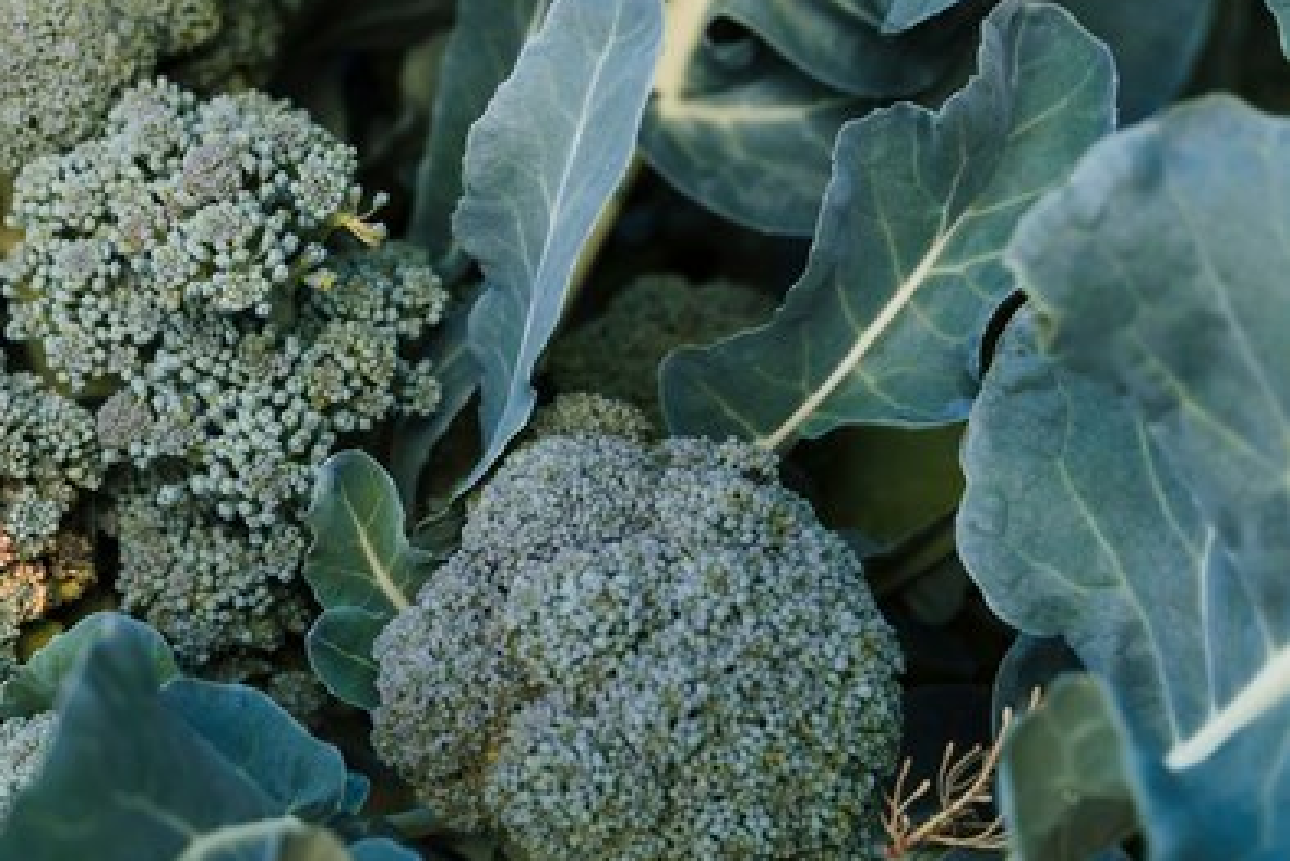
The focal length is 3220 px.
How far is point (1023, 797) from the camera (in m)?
0.512
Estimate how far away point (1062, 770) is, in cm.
51.4
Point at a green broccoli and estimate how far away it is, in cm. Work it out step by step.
Location: (214, 338)
Edges: (188, 90), (247, 653)
Size in pixels = √((247 − 188)² + (653 − 90)²) = 566 px
Real size ≈ 10.8 cm
Distance from the camera = focal length × real size ÷ size in pixels = 3220 × 10.8 ÷ 566 = 61.4 cm
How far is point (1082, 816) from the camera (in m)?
0.525
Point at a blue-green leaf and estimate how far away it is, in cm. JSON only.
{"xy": [554, 175], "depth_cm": 60.1}
